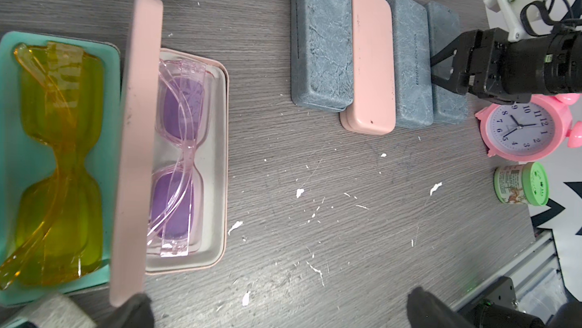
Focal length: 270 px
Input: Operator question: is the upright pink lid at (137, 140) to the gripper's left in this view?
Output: yep
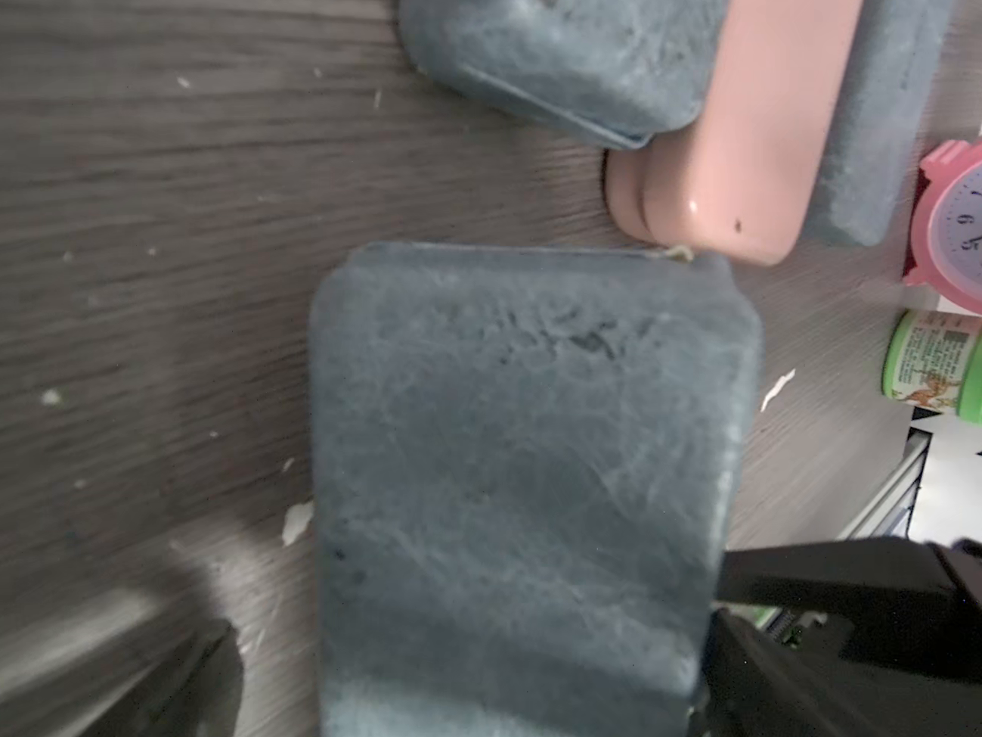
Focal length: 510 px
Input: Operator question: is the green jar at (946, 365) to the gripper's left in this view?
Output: nope
